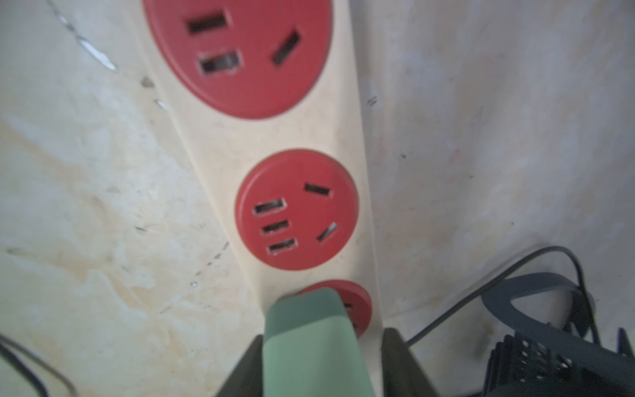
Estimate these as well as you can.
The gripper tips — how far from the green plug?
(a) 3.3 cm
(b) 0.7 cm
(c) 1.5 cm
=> a
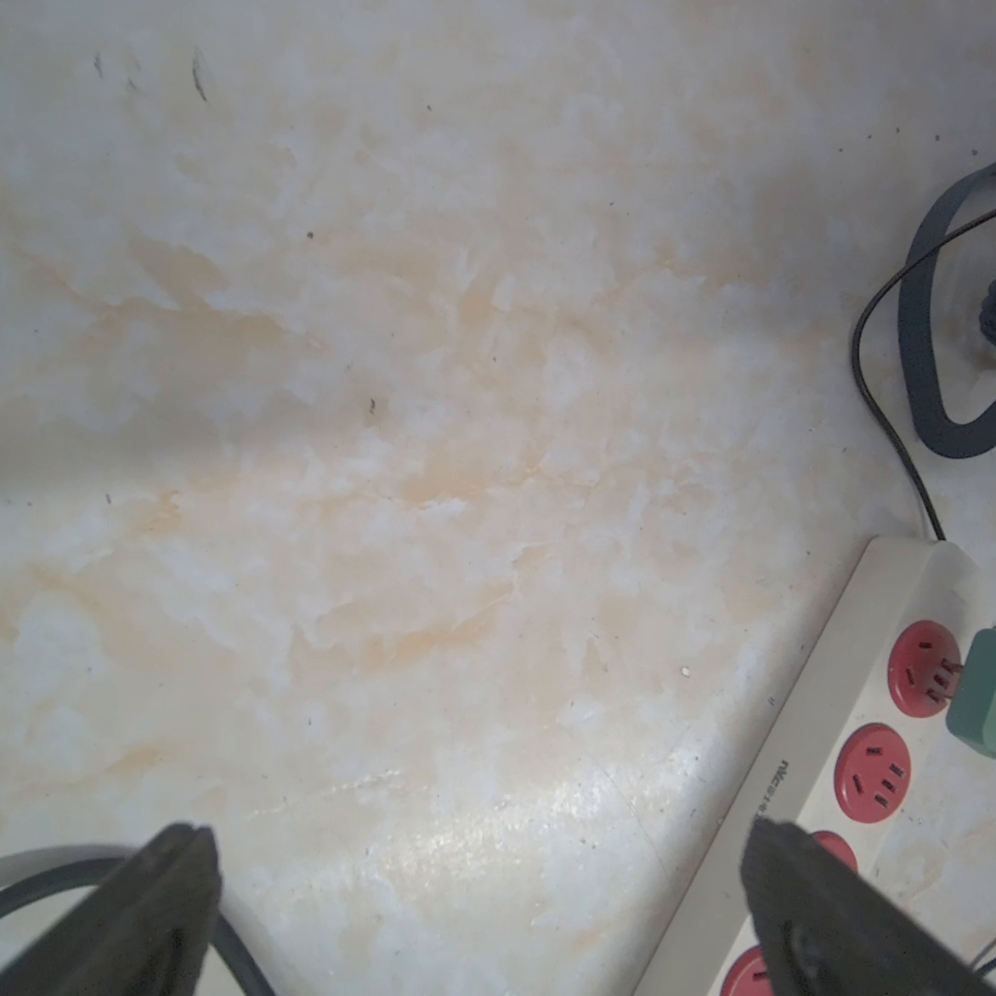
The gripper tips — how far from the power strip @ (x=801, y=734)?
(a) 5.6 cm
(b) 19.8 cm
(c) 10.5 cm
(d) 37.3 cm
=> b
